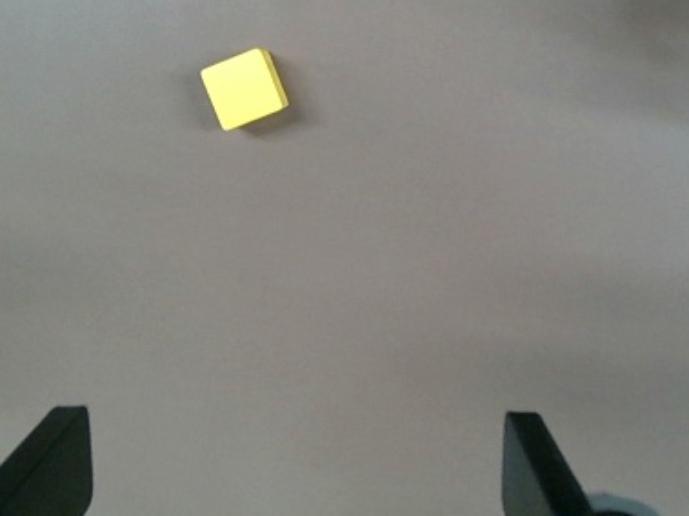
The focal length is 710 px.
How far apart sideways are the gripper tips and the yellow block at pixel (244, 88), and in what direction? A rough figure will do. Maybe 0.06 metres to the left.
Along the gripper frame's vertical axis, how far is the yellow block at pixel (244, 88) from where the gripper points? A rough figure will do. Nudge it 0.08 metres up.
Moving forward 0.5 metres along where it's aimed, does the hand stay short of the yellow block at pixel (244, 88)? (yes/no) no
